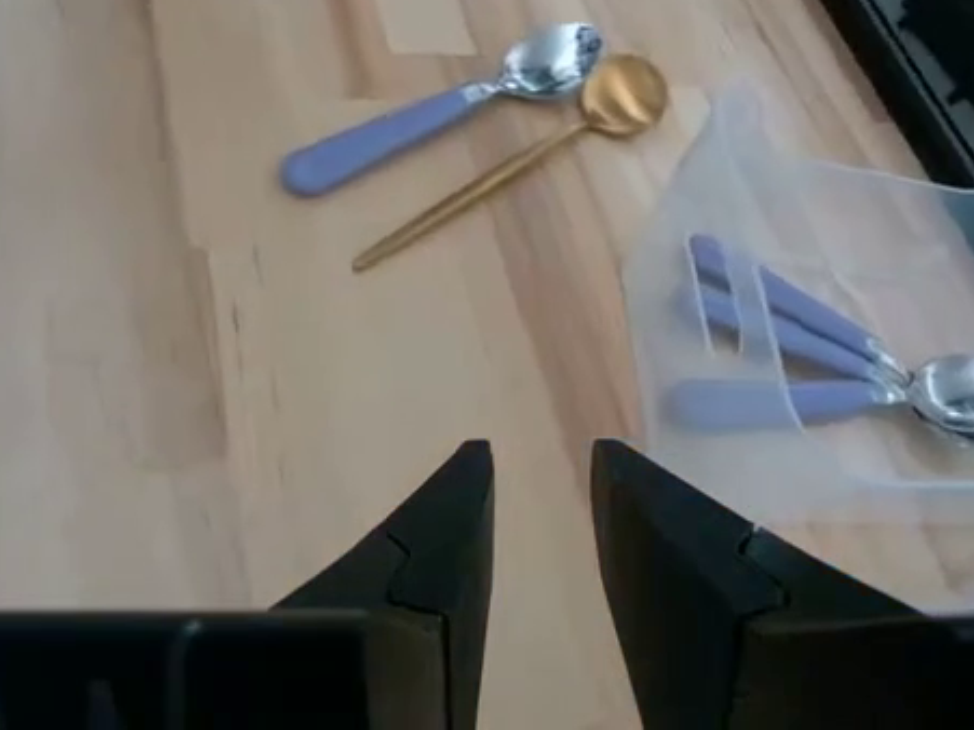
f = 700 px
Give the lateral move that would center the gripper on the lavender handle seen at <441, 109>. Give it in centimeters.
left 2.9
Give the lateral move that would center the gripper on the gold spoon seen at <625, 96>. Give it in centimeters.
right 5.1
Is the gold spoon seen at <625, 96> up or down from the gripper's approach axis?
up
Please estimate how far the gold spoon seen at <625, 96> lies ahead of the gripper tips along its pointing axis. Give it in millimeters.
238
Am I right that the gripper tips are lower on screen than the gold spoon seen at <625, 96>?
yes
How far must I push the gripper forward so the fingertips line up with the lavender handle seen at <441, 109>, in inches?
8.0
